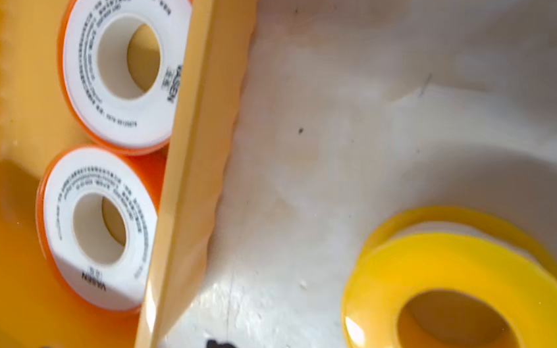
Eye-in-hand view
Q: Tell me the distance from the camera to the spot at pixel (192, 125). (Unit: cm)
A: roughly 12.5 centimeters
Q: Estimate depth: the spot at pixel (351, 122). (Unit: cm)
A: roughly 17.1 centimeters
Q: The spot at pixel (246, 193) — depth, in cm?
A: roughly 18.8 centimeters
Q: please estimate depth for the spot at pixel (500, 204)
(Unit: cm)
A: roughly 16.3 centimeters
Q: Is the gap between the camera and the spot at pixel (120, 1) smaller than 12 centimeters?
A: no
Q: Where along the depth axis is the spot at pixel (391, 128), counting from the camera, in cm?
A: roughly 16.7 centimeters
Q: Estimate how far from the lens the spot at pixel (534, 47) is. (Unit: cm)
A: roughly 15.3 centimeters
